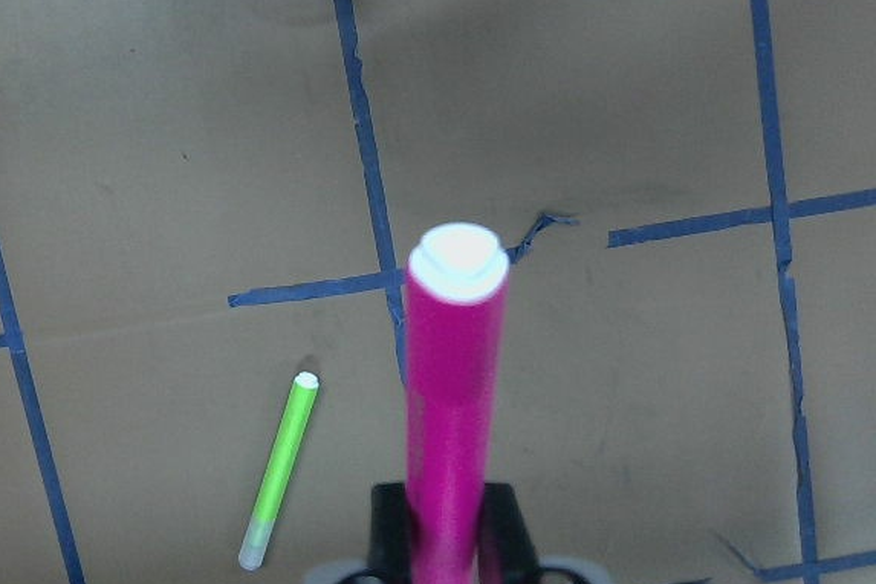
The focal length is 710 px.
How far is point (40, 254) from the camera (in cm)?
43.5
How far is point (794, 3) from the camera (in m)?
0.410
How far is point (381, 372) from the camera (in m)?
0.444
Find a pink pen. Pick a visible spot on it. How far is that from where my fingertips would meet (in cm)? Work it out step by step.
Where the fingertips would meet: at (443, 535), depth ~ 16.0 cm
Pink pen: at (459, 265), depth ~ 10.6 cm
Ahead = object depth - fingertip depth = 10.6 - 16.0 = -5.4 cm
Right of the fingertips ~ -0.1 cm
Down from the fingertips ~ -6.1 cm
Distance = sqrt(ahead**2 + right**2 + down**2) = sqrt((-5.4)**2 + (-0.1)**2 + (-6.1)**2) = 8.1 cm
